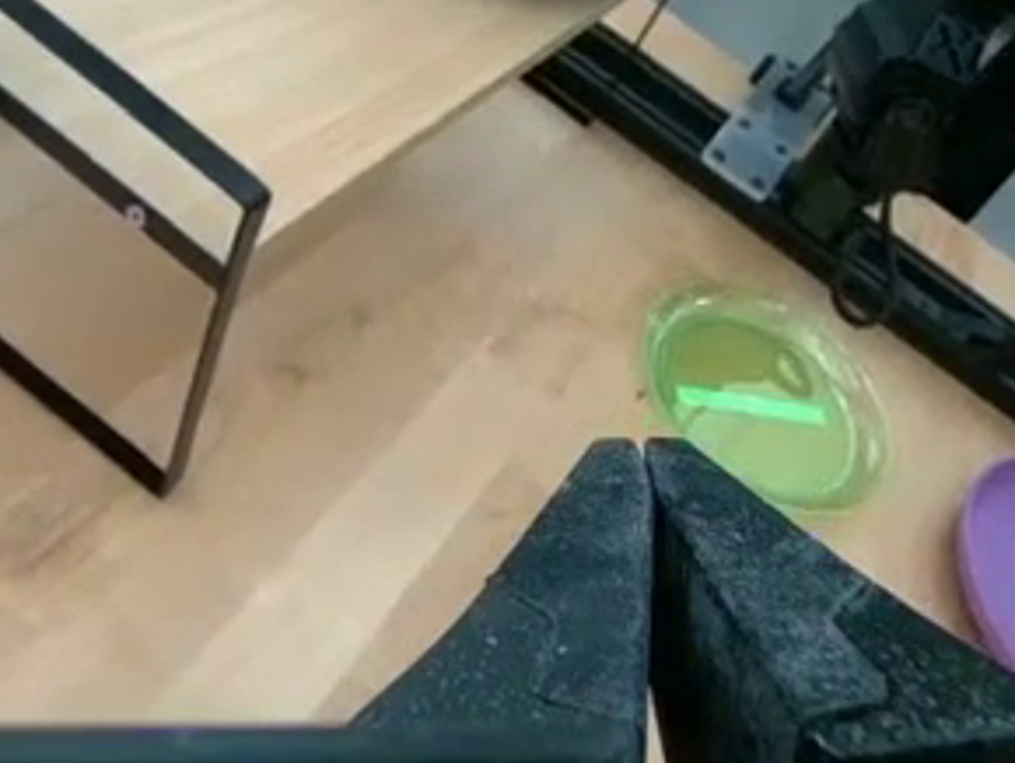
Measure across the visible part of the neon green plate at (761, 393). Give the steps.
Physical size: about 15.4 cm
Edge pixels: (656, 312), (878, 478)
Size in pixels = sqrt((878 - 656)^2 + (478 - 312)^2) = 277 px
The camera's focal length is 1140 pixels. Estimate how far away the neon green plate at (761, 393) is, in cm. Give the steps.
Depth = focal length * physical size / size in pixels = 1140 * 15.4 / 277 = 63.4 cm
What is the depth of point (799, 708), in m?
0.061
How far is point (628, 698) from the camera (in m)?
0.061
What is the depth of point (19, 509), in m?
0.419
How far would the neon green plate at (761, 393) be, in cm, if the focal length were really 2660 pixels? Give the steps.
Depth = focal length * physical size / size in pixels = 2660 * 15.4 / 277 = 147.9 cm
